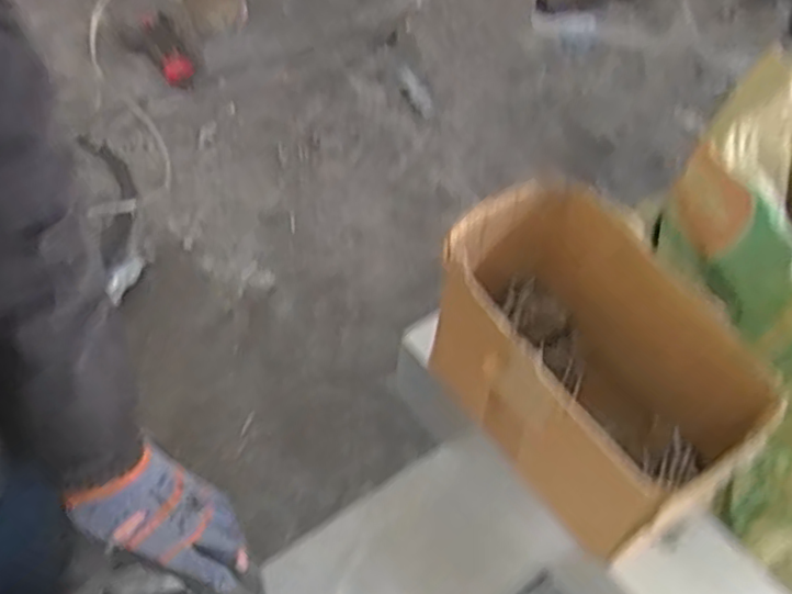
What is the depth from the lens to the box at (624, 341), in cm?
59.2
